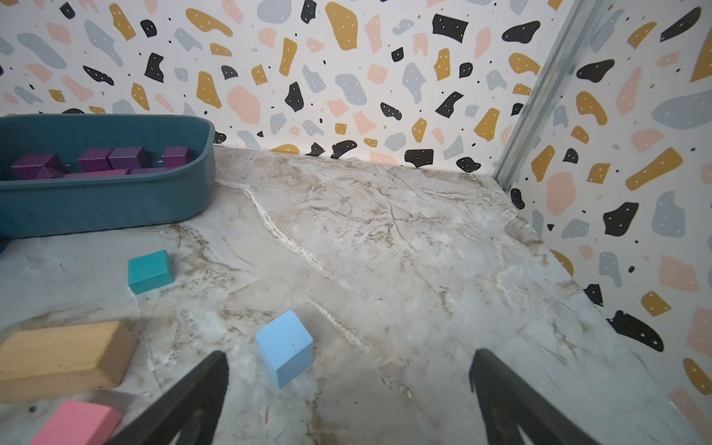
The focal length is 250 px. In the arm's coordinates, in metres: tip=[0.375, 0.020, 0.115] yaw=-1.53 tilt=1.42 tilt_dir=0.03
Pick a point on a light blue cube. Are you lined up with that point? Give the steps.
Light blue cube: at (285, 349)
Spot straight below the gripper: below the picture
Offset right in the picture ~ -0.038 m
Offset up in the picture ~ 0.040 m
Picture right, in the arm's axes = (cos(yaw), sin(yaw)) = (cos(-1.53), sin(-1.53)) = (0.041, -0.999)
Picture up, in the arm's axes = (-sin(yaw), cos(yaw)) = (0.999, 0.041)
Move = offset right * picture right + offset up * picture up = -0.038 * (0.041, -0.999) + 0.040 * (0.999, 0.041) = (0.038, 0.040) m
New position = tip + move = (0.375, 0.020) + (0.038, 0.040) = (0.413, 0.060) m
Length of the move = sqrt(0.038**2 + 0.040**2) = 0.055 m
Lined up (within 0.02 m)? 0.055 >= 0.02, so no
